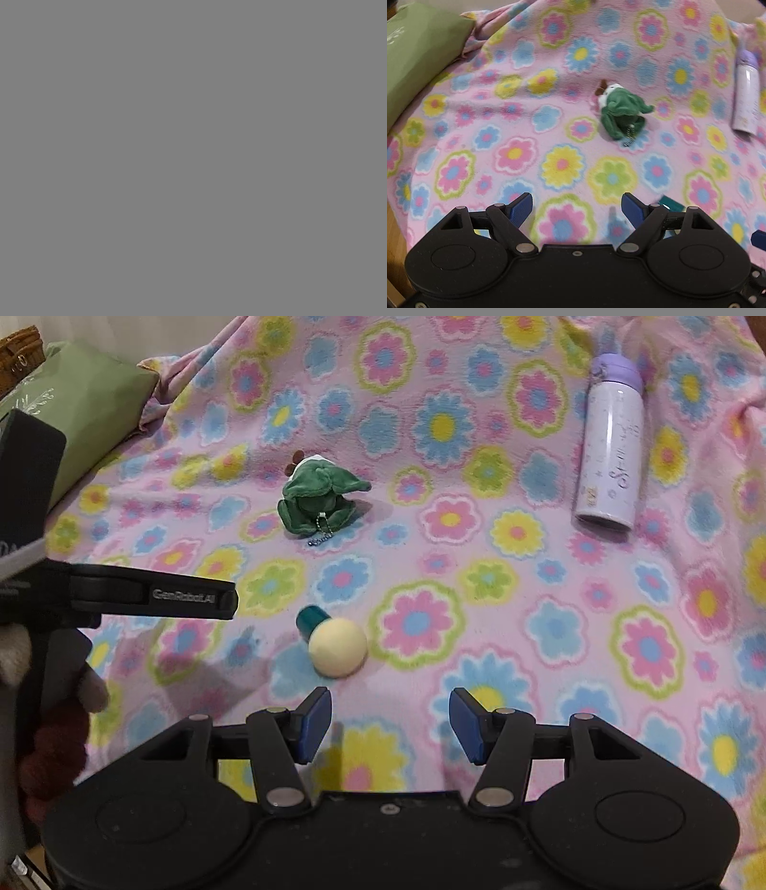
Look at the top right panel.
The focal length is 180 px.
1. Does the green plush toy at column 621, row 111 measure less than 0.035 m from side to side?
no
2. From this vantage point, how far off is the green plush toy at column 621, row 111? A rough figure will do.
0.22 m
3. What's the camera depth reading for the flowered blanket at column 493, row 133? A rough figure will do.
0.25 m
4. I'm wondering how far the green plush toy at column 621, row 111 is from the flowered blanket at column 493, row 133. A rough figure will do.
0.19 m
